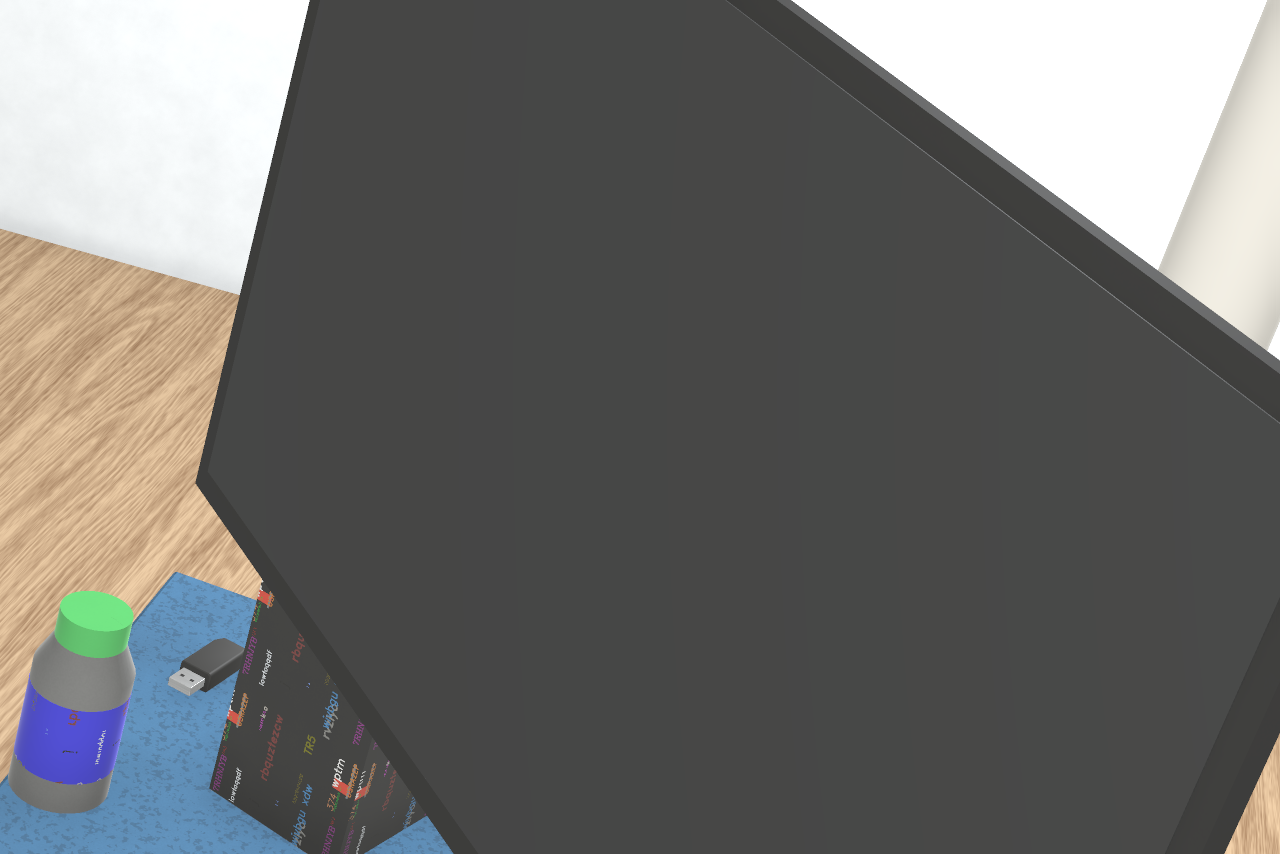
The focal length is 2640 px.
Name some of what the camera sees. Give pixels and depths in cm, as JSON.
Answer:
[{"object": "bottle", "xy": [75, 706], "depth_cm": 107.4}]

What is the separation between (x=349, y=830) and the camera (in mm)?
1107

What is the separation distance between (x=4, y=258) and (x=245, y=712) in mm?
2578

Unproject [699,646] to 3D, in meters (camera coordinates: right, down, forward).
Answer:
(0.018, 0.065, 0.778)

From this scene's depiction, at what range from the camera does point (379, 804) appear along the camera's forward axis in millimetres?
1121

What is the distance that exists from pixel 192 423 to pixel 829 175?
2.66 metres

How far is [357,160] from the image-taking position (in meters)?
0.96

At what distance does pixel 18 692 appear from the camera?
269.7 centimetres

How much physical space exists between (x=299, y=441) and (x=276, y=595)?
6.3 centimetres

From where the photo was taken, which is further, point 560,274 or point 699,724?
point 560,274

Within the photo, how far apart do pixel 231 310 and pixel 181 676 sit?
8.115 ft

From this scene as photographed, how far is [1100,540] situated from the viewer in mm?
637

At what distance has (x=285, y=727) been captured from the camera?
1109 millimetres

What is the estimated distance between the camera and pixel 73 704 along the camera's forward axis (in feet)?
3.52

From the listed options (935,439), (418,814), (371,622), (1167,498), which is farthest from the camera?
(418,814)

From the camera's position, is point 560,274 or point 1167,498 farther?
point 560,274

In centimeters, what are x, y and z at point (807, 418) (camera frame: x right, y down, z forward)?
(4.7, -0.2, 73.4)

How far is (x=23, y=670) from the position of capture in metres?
2.73
